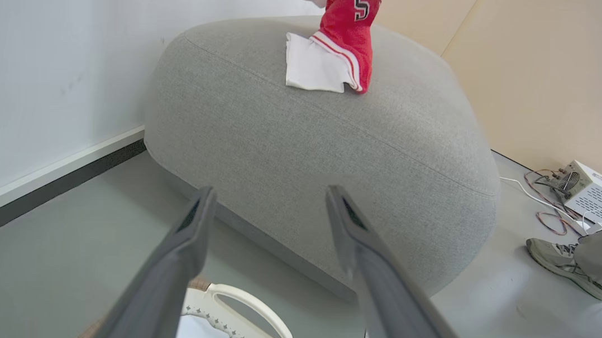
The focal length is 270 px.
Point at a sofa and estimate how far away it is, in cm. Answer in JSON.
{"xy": [297, 144], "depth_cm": 36.3}
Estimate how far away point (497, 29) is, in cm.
107.3
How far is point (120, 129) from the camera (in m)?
0.569
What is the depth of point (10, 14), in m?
0.308
